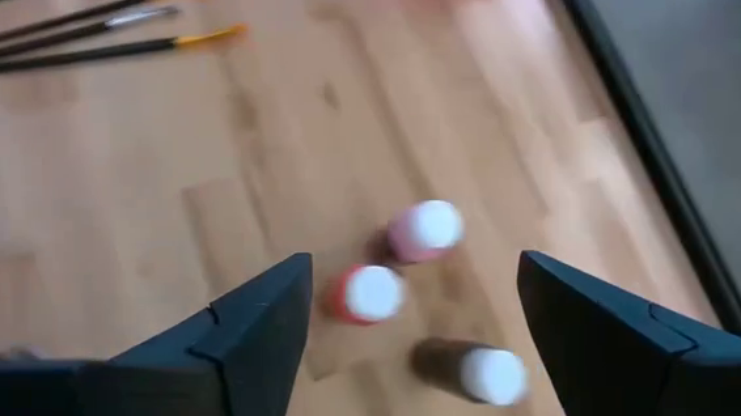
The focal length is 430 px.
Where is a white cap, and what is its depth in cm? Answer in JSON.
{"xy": [494, 372], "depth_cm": 21.8}
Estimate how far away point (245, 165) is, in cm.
31.0
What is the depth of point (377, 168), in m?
0.338
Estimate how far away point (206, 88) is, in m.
0.317
